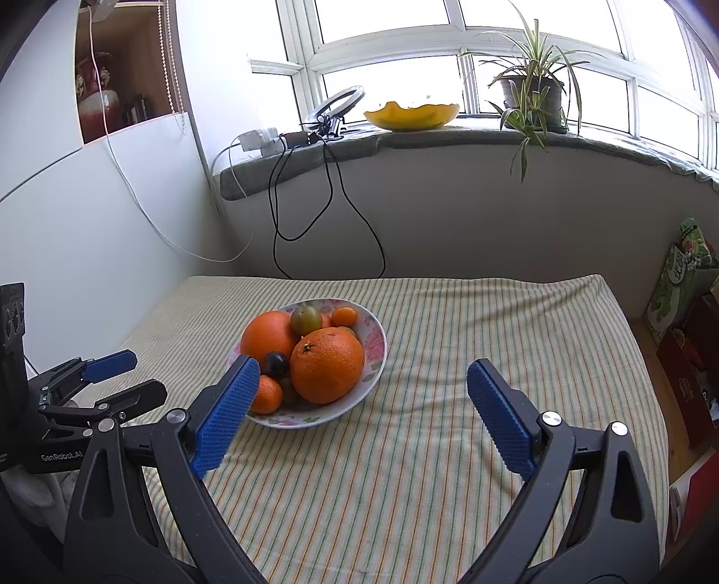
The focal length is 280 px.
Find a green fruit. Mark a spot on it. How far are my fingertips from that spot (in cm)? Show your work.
Where the fingertips would meet: at (363, 360), depth: about 12.9 cm
Green fruit: at (305, 319), depth: about 26.7 cm
Forward = object depth - fingertip depth = 26.7 - 12.9 = 13.8 cm
Right of the fingertips: about -5.6 cm
Down from the fingertips: about -0.2 cm
Straight-line distance = sqrt(forward^2 + right^2 + down^2) = sqrt(13.8^2 + (-5.6)^2 + (-0.2)^2) = 14.9 cm
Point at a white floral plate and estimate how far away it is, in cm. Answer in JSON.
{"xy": [305, 414], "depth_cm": 22.1}
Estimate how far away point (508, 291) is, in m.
0.323
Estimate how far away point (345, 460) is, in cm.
19.6
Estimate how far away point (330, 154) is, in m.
0.495
